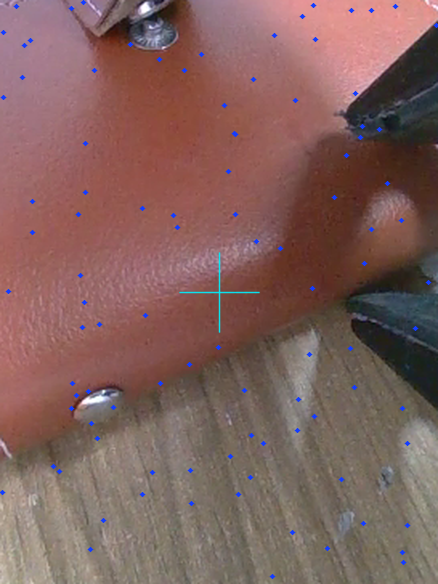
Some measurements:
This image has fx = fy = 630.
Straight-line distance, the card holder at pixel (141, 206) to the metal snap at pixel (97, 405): 2.8 cm.
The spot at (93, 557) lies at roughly 8.1 cm from the camera.
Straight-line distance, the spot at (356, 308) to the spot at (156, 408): 3.2 cm.
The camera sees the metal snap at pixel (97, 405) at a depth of 7.9 cm.
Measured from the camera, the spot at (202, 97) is 9.7 cm away.
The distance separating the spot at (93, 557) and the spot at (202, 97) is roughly 6.7 cm.
